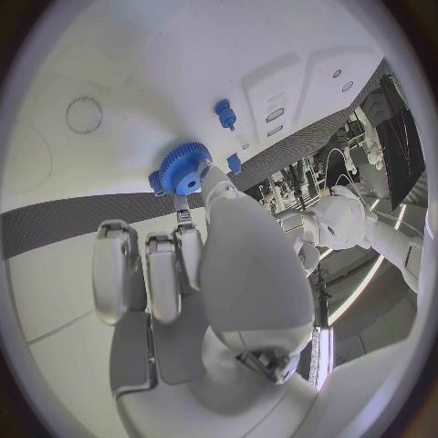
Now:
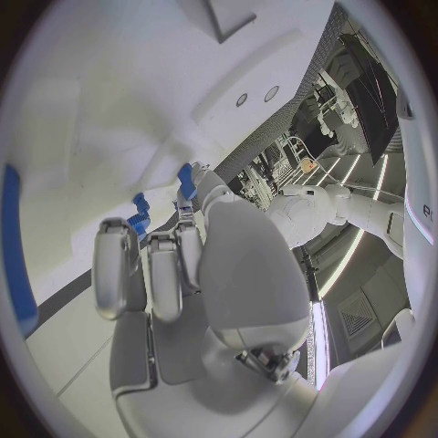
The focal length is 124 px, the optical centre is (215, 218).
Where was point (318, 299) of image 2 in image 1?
[327, 325]
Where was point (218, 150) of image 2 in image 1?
[294, 116]
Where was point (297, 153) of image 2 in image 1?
[317, 182]
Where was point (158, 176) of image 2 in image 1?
[258, 91]
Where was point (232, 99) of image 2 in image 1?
[334, 66]
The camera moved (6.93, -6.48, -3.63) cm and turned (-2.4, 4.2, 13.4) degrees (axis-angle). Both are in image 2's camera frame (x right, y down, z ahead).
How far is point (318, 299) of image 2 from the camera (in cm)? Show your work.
Same point in image 1: (327, 325)
Lens distortion: too large to triangulate
Depth by eye ≈ 46.8 cm
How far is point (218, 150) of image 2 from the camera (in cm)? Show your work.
Same point in image 1: (294, 116)
Lens distortion: too large to triangulate
Depth by eye ≈ 17.2 cm
